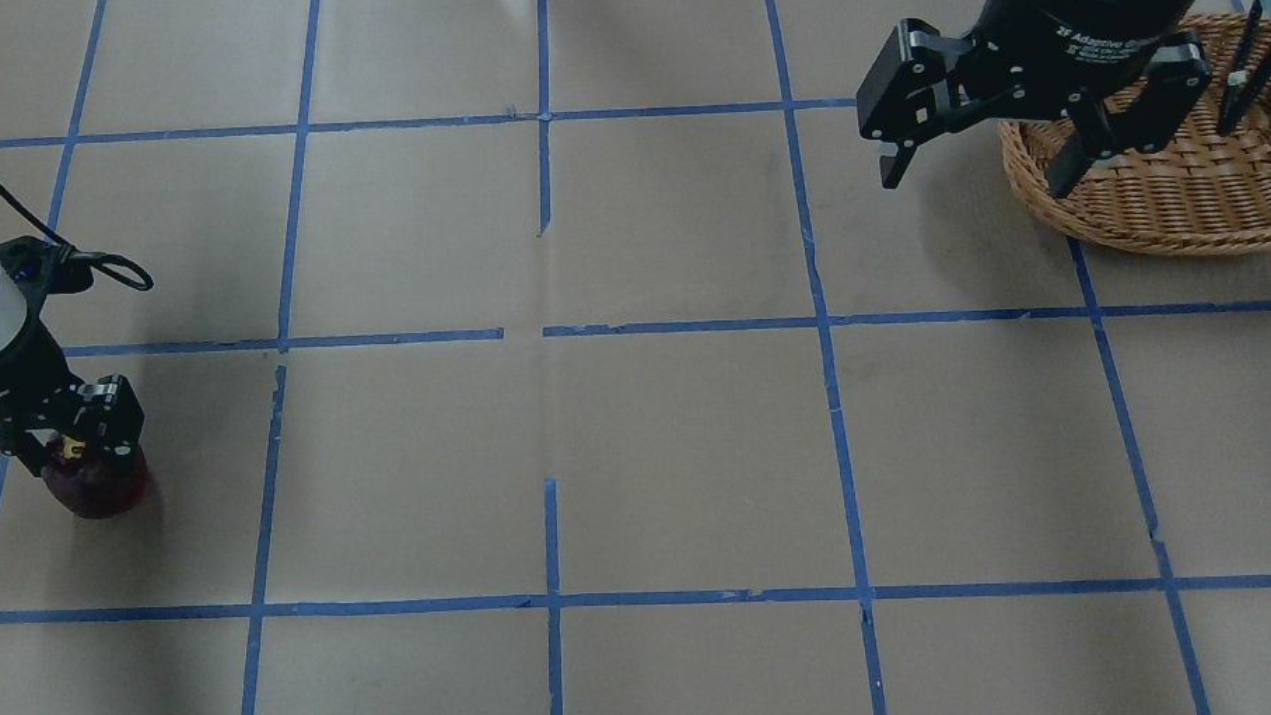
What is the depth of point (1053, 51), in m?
0.416
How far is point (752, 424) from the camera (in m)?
0.836
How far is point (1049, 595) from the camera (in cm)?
76.8
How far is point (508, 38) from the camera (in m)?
1.030
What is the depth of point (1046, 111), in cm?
47.7
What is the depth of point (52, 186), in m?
0.985
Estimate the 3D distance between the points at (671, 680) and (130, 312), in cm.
58.4
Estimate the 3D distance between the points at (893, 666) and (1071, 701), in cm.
13.3
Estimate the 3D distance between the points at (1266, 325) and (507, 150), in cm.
69.7
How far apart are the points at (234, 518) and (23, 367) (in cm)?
23.7
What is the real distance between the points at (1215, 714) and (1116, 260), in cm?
38.0
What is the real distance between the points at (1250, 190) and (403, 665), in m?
0.860
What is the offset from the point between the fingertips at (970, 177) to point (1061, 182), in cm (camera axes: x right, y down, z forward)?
4.3, 0.5, -1.4
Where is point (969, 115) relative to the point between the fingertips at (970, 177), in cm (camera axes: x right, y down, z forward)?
-3.2, -1.8, -6.9
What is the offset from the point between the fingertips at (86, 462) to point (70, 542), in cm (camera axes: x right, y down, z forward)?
-2.8, 7.2, 3.4
